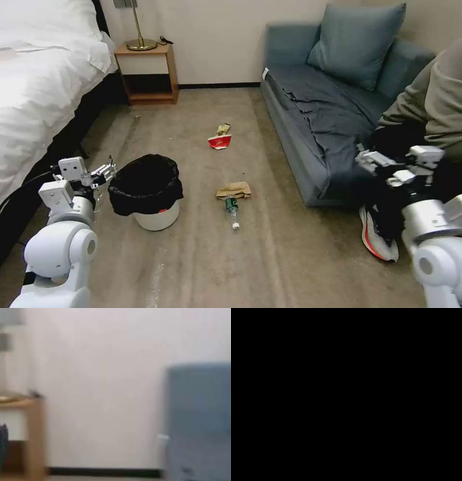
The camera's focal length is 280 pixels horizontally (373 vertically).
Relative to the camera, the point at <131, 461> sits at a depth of 6.2 ft.
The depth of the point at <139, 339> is 6.0 ft.
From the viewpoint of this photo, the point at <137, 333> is 6.0 ft away.
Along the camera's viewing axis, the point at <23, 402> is 5.4 ft out.
